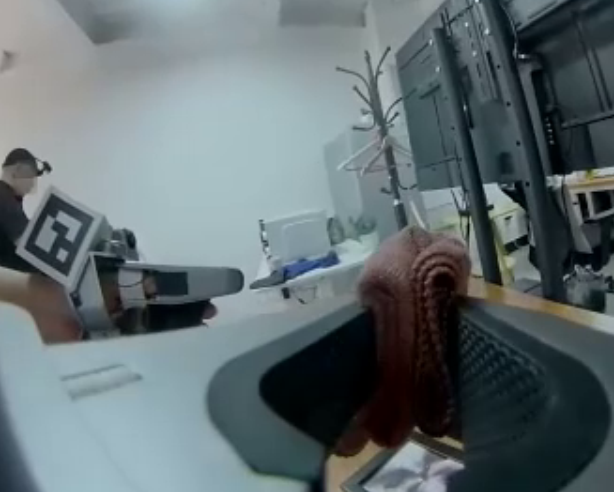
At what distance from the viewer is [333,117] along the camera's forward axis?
7.837 feet

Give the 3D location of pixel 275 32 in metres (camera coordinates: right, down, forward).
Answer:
(-0.445, -1.951, 2.283)

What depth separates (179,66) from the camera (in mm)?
2259

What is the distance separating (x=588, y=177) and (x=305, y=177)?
2366mm

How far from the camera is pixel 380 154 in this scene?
3.832ft

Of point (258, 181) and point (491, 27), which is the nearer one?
point (491, 27)

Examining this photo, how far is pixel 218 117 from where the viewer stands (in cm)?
233.4

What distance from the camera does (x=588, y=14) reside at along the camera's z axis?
232 mm

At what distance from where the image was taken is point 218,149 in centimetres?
235.8

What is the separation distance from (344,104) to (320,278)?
1.785 m

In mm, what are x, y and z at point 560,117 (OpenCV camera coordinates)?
(541, -257, 400)

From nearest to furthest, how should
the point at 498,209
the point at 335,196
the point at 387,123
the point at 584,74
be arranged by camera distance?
1. the point at 584,74
2. the point at 387,123
3. the point at 498,209
4. the point at 335,196

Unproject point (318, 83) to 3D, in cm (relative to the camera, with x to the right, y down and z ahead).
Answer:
(2.7, -146.6, 236.0)

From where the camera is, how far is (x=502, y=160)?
1.955ft

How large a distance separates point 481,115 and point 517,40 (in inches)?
11.09

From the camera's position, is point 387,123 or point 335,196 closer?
point 387,123

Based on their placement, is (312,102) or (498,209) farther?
(312,102)

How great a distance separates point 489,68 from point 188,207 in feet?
7.742

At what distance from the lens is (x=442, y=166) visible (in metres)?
0.898

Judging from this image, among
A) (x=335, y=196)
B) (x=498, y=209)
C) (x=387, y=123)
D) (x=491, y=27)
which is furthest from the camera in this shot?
(x=335, y=196)

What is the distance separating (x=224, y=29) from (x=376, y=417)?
120.36 inches

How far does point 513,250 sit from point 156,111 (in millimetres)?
3738

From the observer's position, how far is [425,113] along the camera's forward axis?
0.949 m
